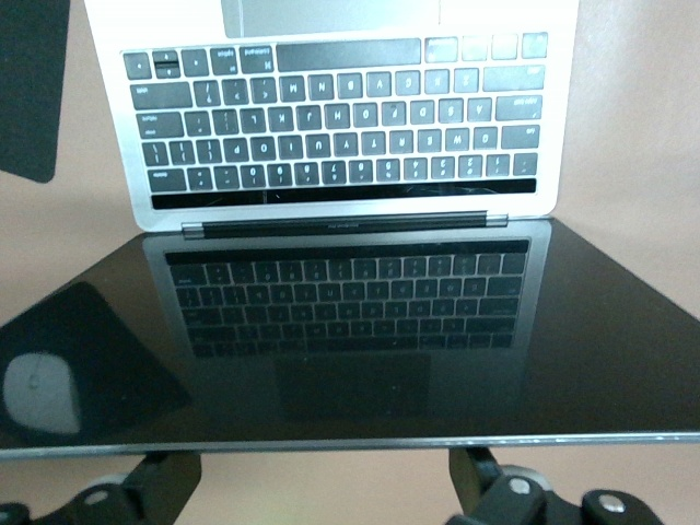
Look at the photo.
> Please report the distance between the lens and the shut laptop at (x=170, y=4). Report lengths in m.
can't see any shut laptop
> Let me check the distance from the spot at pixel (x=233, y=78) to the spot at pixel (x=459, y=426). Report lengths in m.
0.251
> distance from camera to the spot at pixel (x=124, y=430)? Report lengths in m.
0.132
